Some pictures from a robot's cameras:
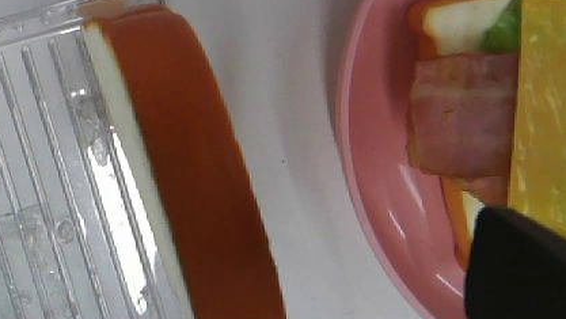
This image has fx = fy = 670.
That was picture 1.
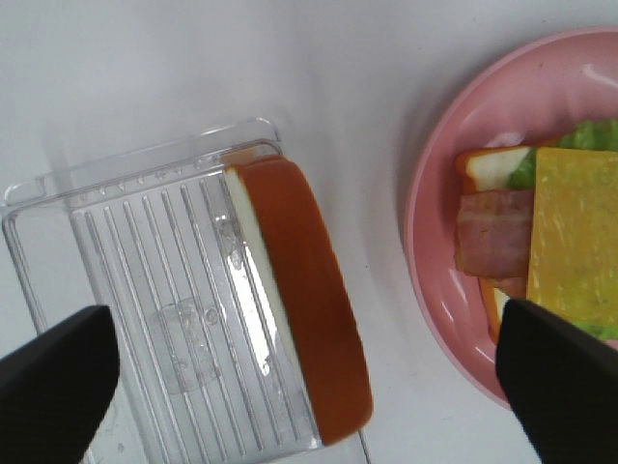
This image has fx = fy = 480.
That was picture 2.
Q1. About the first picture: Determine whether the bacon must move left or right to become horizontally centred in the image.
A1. left

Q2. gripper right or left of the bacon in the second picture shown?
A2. left

